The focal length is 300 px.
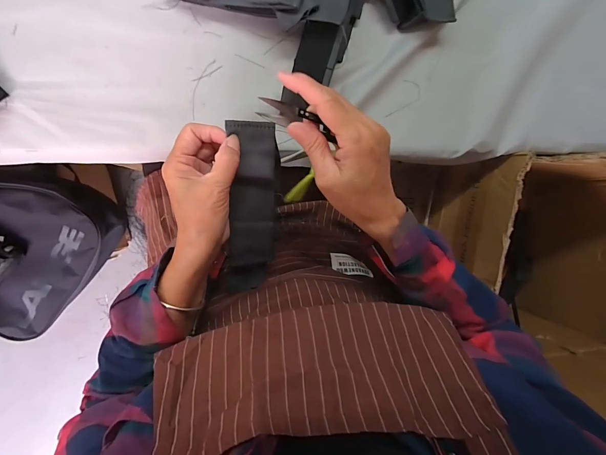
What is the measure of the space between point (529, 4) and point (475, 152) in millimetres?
193

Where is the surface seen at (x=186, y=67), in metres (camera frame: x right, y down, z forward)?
(-0.136, -0.187, 0.352)

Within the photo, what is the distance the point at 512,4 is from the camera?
0.383 meters

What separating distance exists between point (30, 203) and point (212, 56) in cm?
56.7

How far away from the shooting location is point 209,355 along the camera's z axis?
0.232m

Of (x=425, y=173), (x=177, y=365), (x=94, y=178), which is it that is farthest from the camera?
(x=94, y=178)

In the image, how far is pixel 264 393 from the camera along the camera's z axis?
0.190 m

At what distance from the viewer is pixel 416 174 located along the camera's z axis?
642 millimetres

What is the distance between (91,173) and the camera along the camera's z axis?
0.860m

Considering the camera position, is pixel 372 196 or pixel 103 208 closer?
pixel 372 196

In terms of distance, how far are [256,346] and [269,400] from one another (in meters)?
0.044

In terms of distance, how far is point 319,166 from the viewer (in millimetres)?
253

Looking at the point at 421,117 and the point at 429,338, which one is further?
the point at 421,117

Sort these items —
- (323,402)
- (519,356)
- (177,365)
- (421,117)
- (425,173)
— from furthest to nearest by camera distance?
(425,173), (421,117), (519,356), (177,365), (323,402)

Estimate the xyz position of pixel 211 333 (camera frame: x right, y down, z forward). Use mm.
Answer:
(-76, 88, 252)

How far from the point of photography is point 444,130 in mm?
390

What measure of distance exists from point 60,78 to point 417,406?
47.3 centimetres

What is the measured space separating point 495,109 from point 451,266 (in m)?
0.240

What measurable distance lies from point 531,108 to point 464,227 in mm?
189

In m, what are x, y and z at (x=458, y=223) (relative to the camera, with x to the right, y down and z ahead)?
(0.265, -0.007, 0.516)

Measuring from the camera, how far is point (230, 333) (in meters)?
0.246

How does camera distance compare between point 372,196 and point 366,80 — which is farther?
point 366,80

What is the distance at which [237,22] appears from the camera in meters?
0.354
